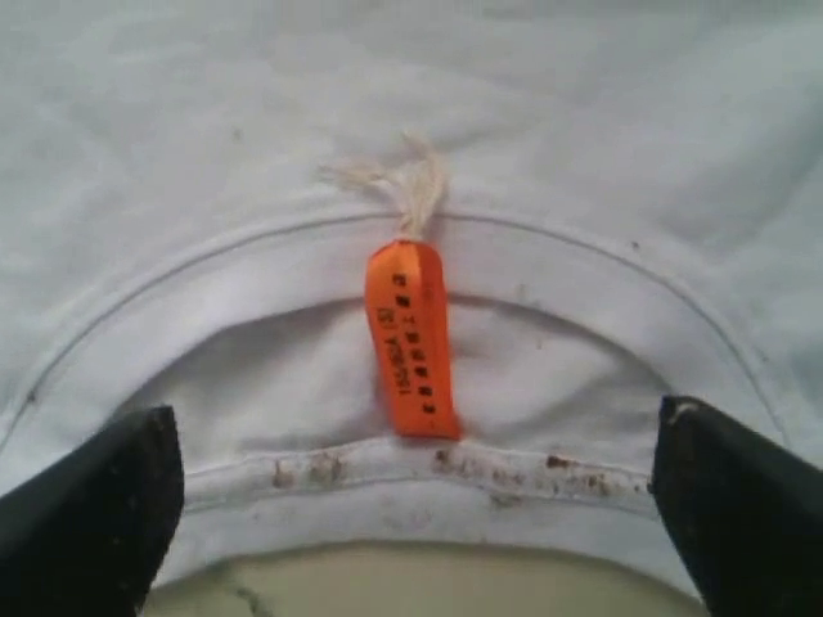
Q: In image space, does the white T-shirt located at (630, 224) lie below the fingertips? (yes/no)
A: no
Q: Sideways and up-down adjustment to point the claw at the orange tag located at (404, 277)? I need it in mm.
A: left: 3 mm; up: 27 mm
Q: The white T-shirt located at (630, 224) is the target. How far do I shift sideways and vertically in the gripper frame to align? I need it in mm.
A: right: 49 mm; up: 33 mm
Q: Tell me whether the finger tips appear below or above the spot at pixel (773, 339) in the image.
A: below
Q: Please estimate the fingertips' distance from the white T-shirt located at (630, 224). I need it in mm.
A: 71 mm
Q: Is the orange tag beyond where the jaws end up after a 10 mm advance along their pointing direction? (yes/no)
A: yes
